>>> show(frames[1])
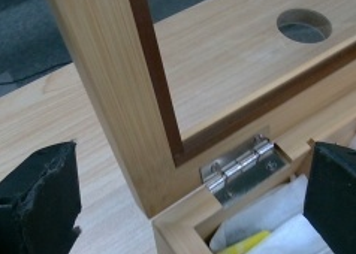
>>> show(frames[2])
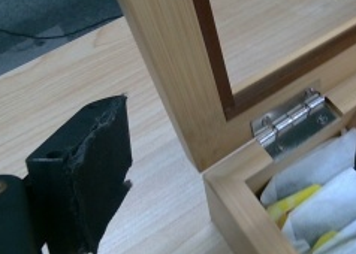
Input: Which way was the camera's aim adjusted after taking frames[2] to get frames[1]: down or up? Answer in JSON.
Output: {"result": "up"}
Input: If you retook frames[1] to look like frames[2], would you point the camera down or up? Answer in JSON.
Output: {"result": "down"}
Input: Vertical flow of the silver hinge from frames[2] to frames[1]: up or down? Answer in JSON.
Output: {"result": "down"}
